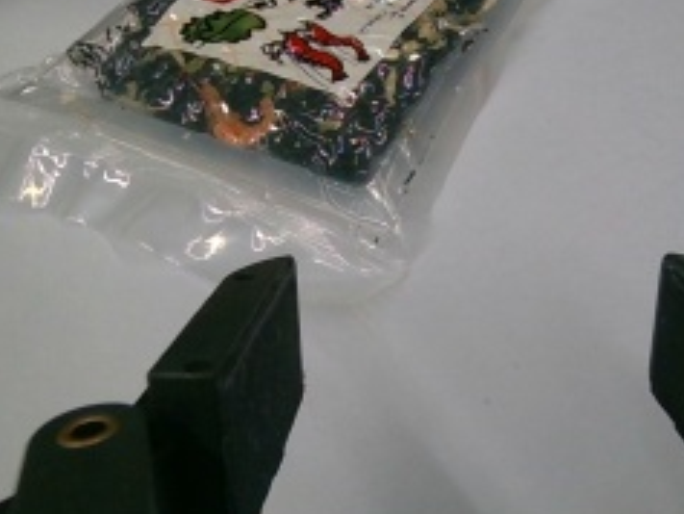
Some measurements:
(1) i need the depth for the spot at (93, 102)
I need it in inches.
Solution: 10.5 in
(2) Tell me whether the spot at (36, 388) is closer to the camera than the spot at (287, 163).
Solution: yes
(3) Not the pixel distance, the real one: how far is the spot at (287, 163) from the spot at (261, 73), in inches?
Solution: 1.8 in
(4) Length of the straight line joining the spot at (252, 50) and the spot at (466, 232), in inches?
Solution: 4.6 in
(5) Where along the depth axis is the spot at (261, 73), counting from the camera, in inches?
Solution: 9.6 in
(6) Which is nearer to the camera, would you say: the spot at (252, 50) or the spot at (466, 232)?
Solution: the spot at (466, 232)
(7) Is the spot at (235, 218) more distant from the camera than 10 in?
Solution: no
